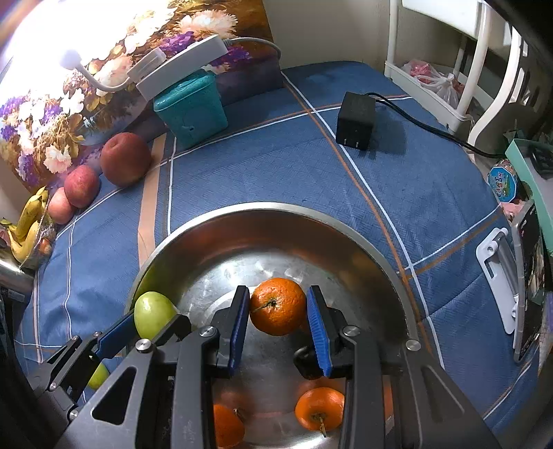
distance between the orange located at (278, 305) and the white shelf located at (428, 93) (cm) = 41.9
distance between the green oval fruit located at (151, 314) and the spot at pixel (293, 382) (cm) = 11.6
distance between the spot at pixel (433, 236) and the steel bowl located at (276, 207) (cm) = 14.5
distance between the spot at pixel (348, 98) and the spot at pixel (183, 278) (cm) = 25.0
